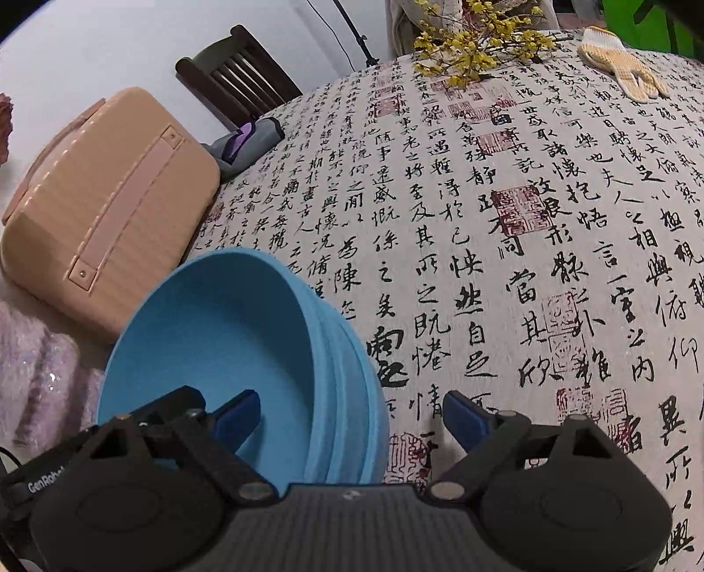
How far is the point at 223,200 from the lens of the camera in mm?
437

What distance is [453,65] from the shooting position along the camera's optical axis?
35.0 cm

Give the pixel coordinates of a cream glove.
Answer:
(625, 66)

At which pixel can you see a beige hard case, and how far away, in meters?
(106, 211), 0.284 meters

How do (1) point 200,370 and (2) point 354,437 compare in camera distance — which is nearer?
(2) point 354,437

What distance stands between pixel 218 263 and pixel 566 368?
0.191 metres

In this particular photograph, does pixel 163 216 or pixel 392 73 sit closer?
pixel 163 216

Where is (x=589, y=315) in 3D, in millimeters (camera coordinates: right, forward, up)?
(140, 157, 1)

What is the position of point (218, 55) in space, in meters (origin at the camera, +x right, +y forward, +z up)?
(-0.372, 0.627, 0.723)

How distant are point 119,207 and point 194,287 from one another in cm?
26.5

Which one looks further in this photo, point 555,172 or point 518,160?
point 518,160

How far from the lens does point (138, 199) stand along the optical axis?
1.062ft

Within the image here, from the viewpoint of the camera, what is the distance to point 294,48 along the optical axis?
1141 millimetres

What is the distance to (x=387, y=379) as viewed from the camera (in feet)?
0.653

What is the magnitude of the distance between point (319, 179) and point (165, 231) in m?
0.212

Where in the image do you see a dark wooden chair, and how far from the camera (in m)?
(242, 79), 0.721 m

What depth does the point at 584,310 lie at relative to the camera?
160 mm

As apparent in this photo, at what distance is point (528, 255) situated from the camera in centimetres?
19.3

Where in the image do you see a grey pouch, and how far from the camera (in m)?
(247, 141), 0.485 m

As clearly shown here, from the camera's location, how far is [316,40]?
128.5 centimetres

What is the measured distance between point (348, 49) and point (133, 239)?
1.628 m
